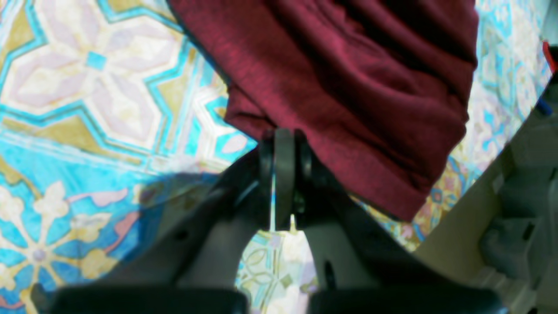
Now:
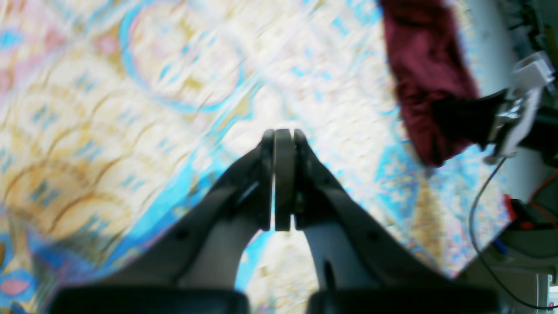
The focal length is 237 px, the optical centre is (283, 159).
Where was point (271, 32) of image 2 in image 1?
out of view
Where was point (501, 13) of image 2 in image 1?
out of view
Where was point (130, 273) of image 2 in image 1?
on the gripper
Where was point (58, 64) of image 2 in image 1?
out of view
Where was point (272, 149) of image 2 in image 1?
on the gripper
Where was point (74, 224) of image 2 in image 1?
out of view
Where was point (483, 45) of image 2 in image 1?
out of view
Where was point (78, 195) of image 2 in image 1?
out of view
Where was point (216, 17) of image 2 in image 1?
out of view
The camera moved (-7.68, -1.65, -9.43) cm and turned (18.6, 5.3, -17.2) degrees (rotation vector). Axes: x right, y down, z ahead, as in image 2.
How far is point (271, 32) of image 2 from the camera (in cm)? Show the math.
Match in image 1: out of view, so can't triangulate
Depth ≈ 22.5 cm
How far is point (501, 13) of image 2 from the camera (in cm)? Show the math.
Match in image 1: out of view, so can't triangulate
Depth ≈ 88.3 cm
